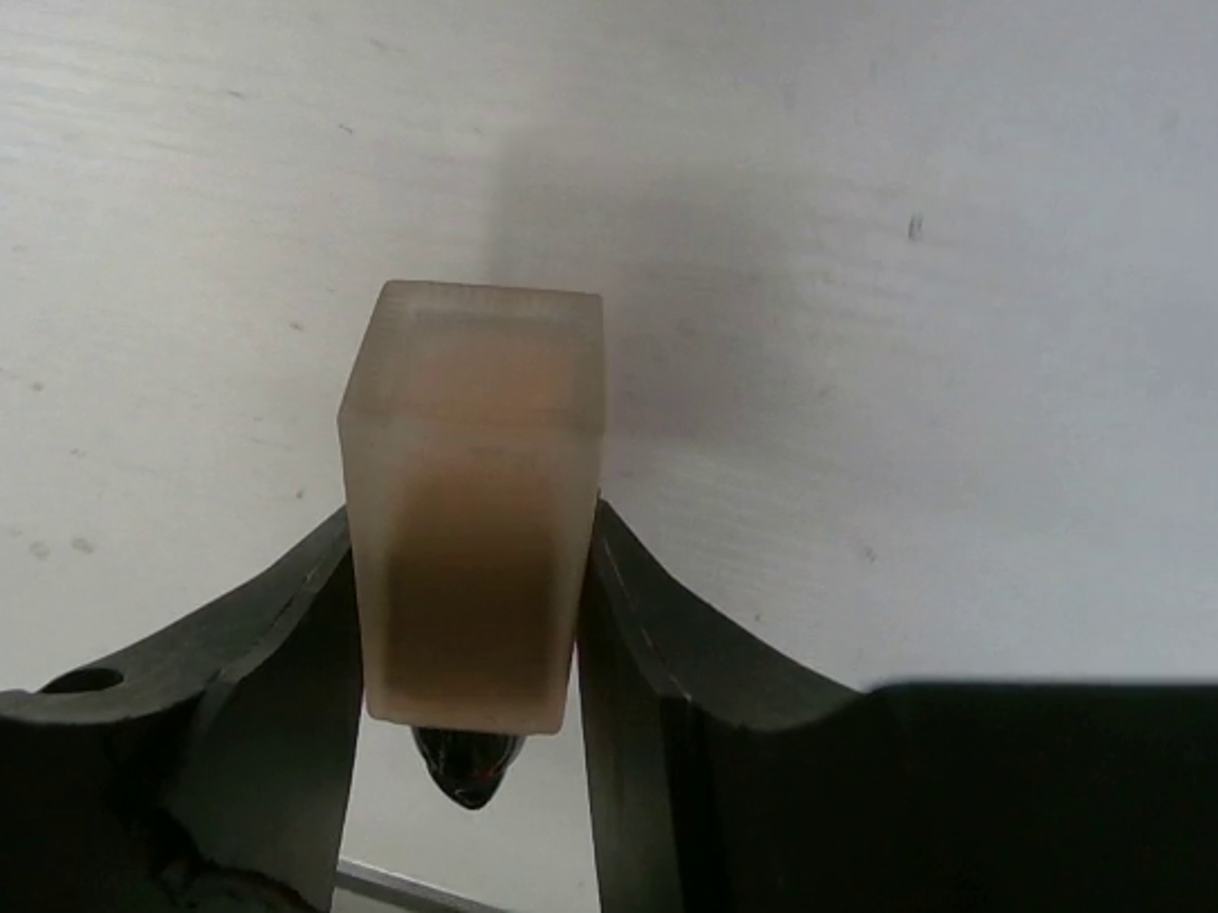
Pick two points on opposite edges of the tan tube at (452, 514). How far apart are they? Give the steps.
Real size ≈ 2.9 cm
Opposite edges: (347, 506), (591, 526)
Apparent size = √((591 - 347)² + (526 - 506)²) = 245 px
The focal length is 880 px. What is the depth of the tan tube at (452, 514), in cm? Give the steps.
Depth = focal length × real size / apparent size = 880 × 2.9 / 245 = 10.4 cm
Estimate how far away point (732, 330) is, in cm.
16.2
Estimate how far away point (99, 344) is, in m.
0.198
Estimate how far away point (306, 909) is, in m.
0.093
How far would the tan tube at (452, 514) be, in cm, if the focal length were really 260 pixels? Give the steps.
Depth = focal length × real size / apparent size = 260 × 2.9 / 245 = 3.1 cm
